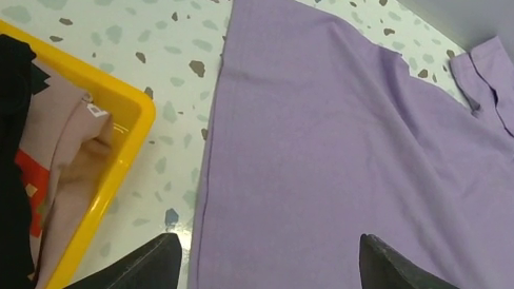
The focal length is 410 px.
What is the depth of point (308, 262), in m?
0.430
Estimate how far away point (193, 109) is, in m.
0.414
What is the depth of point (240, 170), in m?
0.420
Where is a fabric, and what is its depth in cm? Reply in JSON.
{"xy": [65, 143], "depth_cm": 28.7}
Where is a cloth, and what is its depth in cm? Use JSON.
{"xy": [332, 149], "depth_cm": 47.2}
